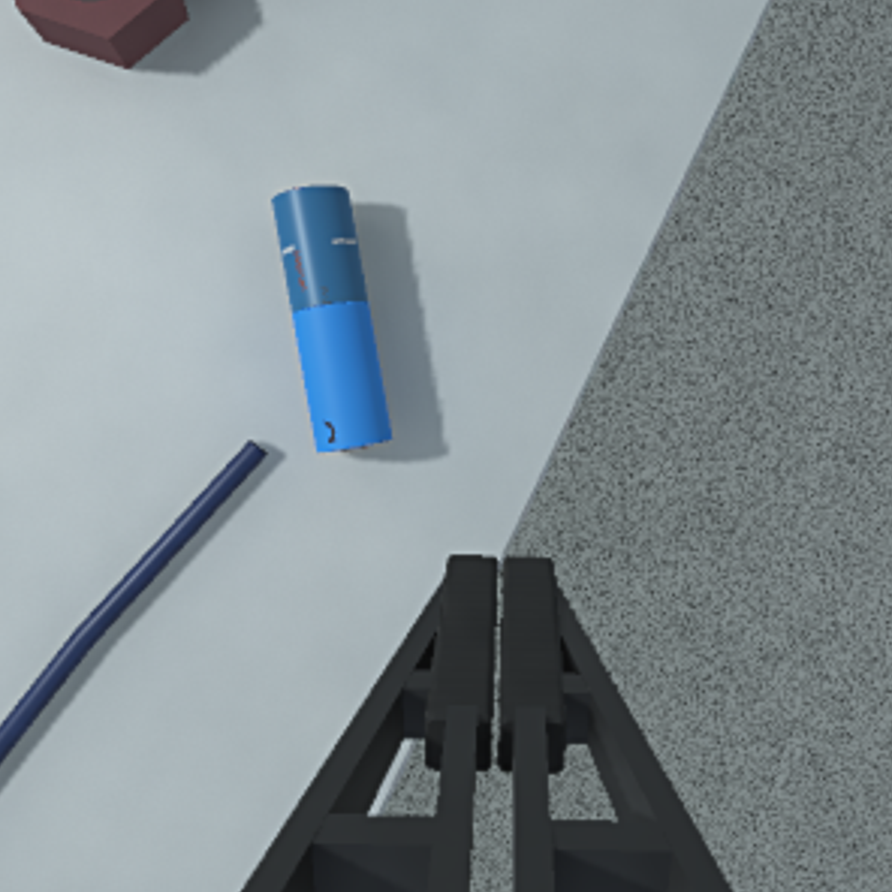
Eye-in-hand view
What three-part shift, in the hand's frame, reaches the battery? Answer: The fingertips need to go 0.046 meters to the left, 0.011 meters up and 0.109 meters forward.
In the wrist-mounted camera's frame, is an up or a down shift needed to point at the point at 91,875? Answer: Down, as the camera sees it.
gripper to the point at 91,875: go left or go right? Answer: Left!
